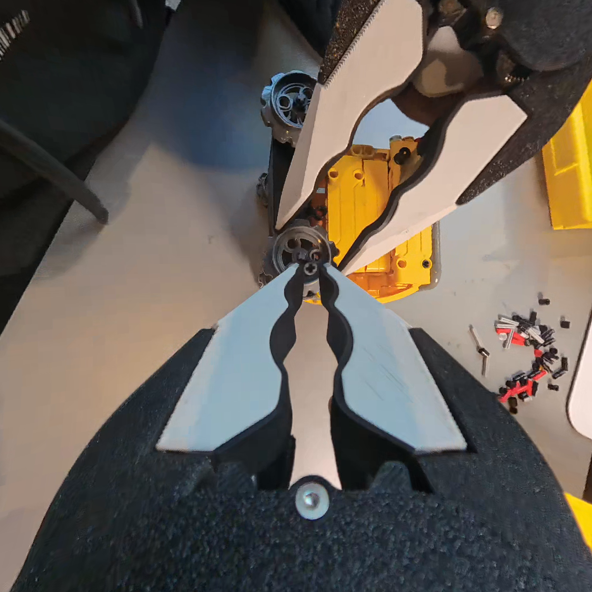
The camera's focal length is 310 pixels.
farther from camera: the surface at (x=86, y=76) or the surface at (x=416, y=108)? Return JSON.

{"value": "surface at (x=86, y=76)"}

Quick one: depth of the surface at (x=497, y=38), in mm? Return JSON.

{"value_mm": 111}

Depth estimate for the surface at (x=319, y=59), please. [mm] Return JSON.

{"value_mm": 308}

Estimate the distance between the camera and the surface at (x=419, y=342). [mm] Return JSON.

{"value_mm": 88}

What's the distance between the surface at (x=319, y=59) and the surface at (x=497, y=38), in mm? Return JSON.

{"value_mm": 246}

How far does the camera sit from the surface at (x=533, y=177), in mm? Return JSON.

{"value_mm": 350}

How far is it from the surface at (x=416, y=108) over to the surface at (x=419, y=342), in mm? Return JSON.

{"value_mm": 143}

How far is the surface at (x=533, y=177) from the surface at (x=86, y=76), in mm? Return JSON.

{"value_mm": 437}

